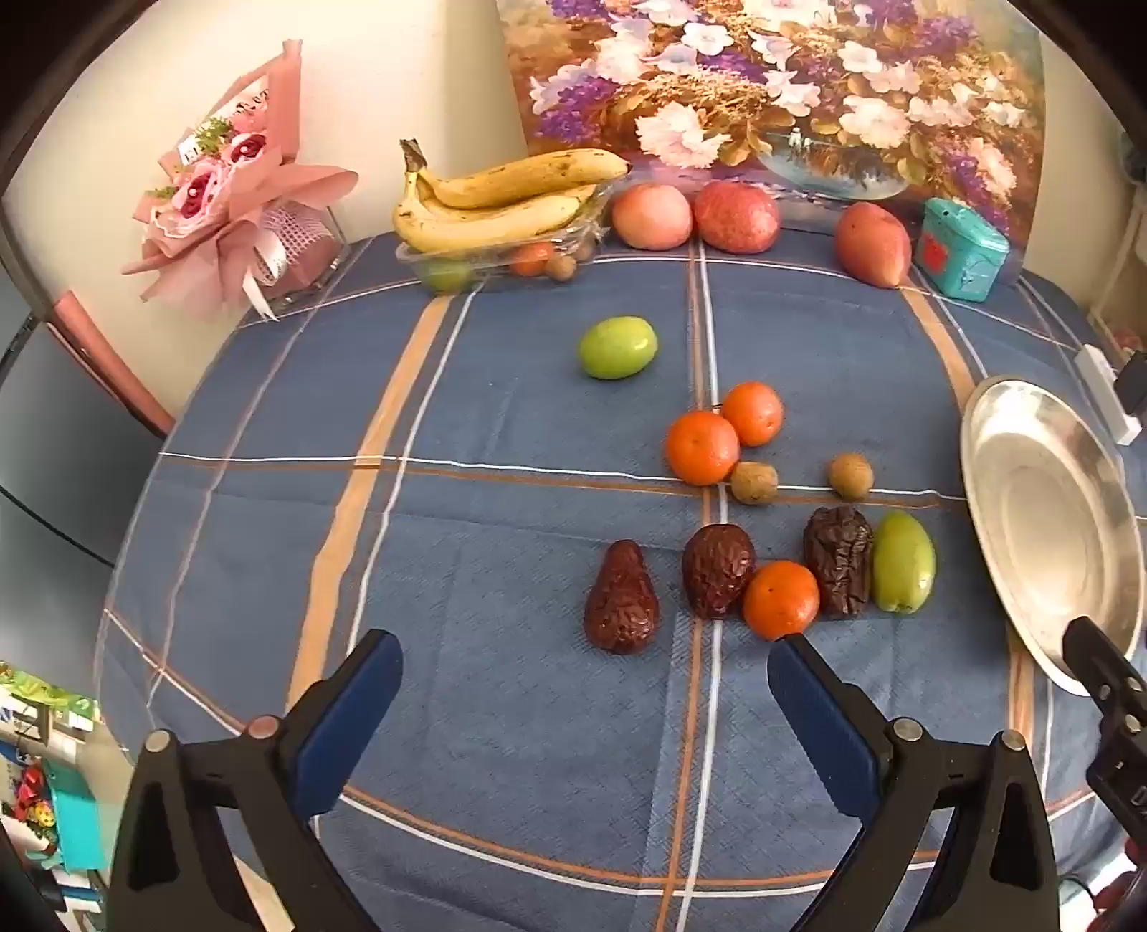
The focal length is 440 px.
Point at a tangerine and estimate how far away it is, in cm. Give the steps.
Pixel: (702, 448)
Edge pixels: (675, 421), (728, 473)
Size in the image = √((728 - 675)² + (473 - 421)²) = 74 px
Actual size ≈ 3.9 cm
Depth = focal length × actual size / size in the image = 440 × 3.9 / 74 = 23.2 cm
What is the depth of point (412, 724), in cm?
20.0
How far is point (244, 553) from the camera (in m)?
0.271
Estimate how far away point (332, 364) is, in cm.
35.6
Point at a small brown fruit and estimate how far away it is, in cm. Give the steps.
Pixel: (718, 561)
Edge pixels: (719, 524), (719, 617)
Size in the image = 617 - 524 = 93 px
Actual size ≈ 4.3 cm
Depth = focal length × actual size / size in the image = 440 × 4.3 / 93 = 20.3 cm
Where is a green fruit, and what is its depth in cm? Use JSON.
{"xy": [902, 545], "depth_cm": 17.4}
